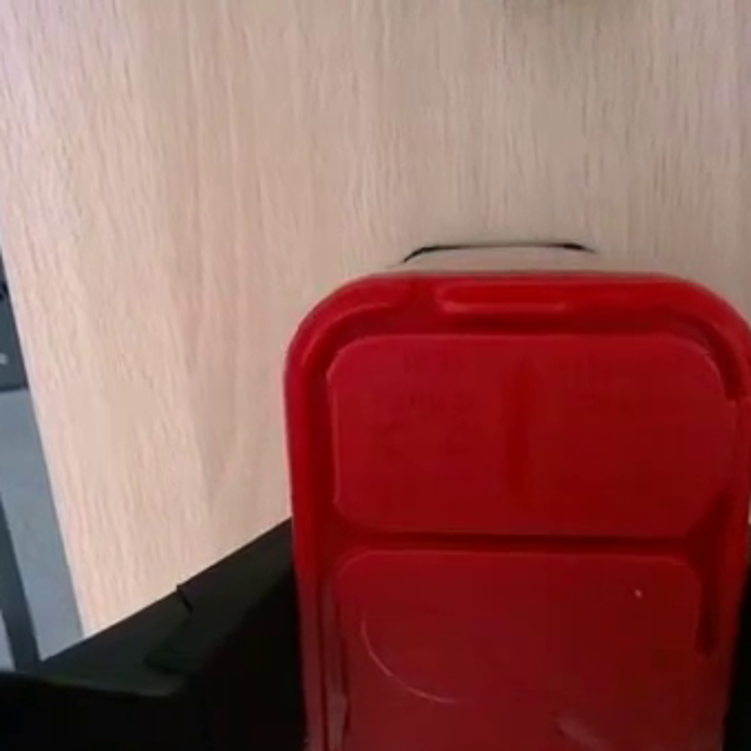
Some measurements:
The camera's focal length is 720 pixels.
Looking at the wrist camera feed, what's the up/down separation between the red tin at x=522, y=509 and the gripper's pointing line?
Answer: 2.1 centimetres up
